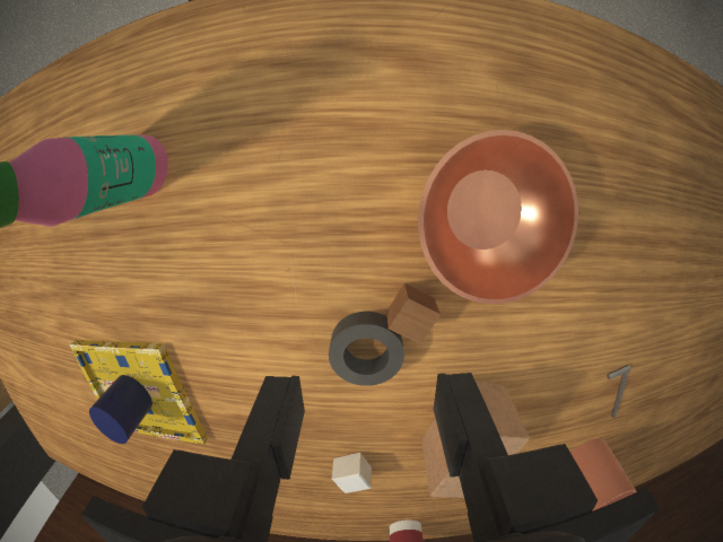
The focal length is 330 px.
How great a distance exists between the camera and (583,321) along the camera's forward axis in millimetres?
231

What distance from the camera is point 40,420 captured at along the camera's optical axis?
13.04 inches

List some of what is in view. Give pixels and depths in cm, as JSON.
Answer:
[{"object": "tray", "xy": [149, 378], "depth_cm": 26.0}, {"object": "cylinder", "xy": [121, 409], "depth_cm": 22.6}, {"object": "bowl", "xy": [497, 217], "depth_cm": 20.0}, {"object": "cube", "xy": [412, 314], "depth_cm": 20.3}, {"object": "block", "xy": [351, 473], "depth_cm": 26.1}, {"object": "bottle", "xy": [79, 177], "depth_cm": 11.4}]

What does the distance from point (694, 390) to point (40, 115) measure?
855mm

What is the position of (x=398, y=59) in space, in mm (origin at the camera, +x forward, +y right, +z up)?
(171, 23, 131)

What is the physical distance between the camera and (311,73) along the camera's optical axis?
175 millimetres

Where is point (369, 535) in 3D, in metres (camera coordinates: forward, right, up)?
(0.359, 0.012, -0.379)

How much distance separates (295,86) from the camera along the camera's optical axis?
0.178 metres

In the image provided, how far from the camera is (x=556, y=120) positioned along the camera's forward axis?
17.9 centimetres

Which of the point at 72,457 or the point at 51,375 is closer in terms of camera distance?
the point at 51,375

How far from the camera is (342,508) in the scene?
328mm

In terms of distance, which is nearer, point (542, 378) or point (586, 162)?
point (586, 162)

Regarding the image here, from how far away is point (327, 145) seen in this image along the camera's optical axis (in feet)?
0.628

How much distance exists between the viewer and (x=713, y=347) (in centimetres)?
24.7

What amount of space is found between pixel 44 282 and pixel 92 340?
3.43 inches

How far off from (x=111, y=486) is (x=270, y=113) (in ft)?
2.160

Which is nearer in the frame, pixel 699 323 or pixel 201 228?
pixel 201 228

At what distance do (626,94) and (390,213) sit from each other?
21.4cm
